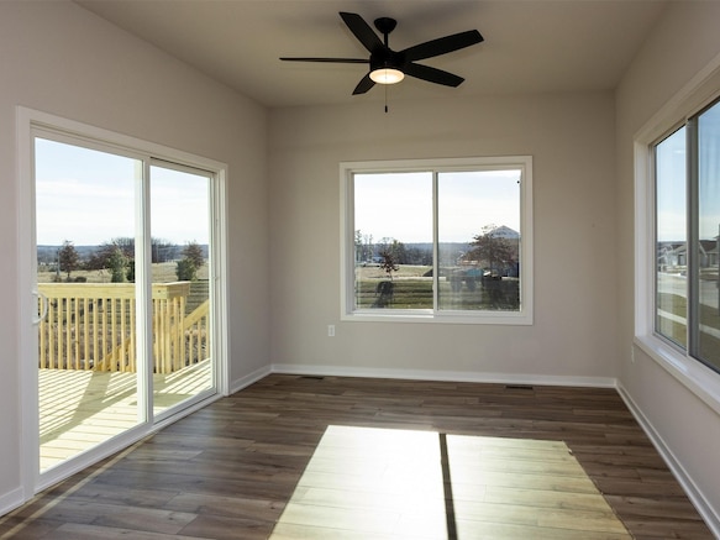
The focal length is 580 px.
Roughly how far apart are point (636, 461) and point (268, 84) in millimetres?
3954

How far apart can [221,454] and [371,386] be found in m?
1.98

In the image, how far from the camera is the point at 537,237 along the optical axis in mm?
5367

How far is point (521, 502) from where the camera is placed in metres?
2.93

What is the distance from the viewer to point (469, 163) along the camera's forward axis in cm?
546

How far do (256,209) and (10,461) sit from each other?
3.23m

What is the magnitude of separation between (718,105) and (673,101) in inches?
15.7

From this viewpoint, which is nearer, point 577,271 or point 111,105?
point 111,105

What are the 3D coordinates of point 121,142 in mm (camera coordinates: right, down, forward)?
(-1511, -807, 3681)

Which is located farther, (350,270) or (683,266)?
(350,270)

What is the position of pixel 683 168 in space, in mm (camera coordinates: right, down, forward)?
(1899, -595, 3440)

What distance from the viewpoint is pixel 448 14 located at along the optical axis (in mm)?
3536

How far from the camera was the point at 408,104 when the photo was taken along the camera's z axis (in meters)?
5.55

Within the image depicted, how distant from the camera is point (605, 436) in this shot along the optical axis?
390 cm

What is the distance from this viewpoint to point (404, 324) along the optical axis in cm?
568

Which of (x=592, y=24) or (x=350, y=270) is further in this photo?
(x=350, y=270)

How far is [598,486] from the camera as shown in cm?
311

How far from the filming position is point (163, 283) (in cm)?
428

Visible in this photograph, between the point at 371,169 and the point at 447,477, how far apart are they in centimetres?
330

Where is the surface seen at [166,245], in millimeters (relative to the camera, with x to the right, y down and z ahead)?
(-1433, -183, 4295)

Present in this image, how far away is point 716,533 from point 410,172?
3.93 meters
